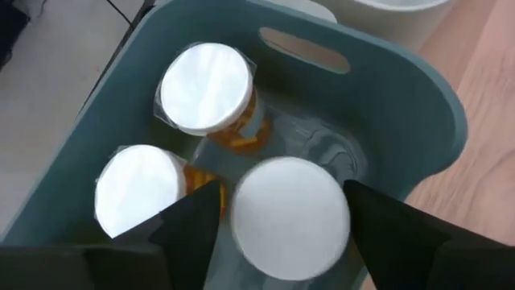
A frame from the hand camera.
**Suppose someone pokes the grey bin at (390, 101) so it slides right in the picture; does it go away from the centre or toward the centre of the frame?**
away from the centre

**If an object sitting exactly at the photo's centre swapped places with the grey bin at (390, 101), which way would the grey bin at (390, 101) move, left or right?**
left

